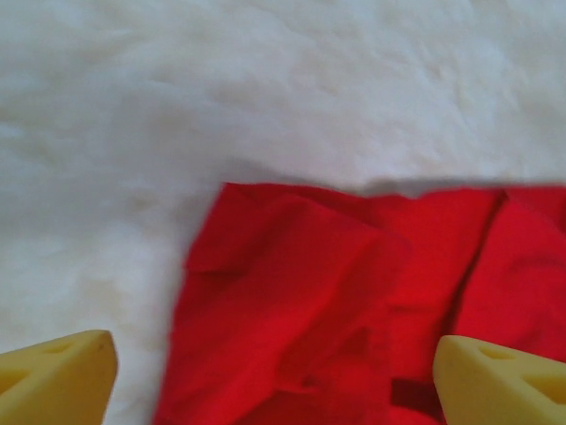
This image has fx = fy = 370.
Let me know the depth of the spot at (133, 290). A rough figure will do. Roughly 20 centimeters from the viewpoint.
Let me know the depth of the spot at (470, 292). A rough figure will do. Roughly 24 centimeters from the viewpoint.
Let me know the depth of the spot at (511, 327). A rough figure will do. Roughly 24 centimeters from the viewpoint.
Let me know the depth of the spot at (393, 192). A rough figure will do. Roughly 25 centimeters from the viewpoint.
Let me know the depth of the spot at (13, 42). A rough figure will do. Roughly 21 centimeters from the viewpoint.
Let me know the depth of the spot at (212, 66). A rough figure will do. Roughly 23 centimeters from the viewpoint.
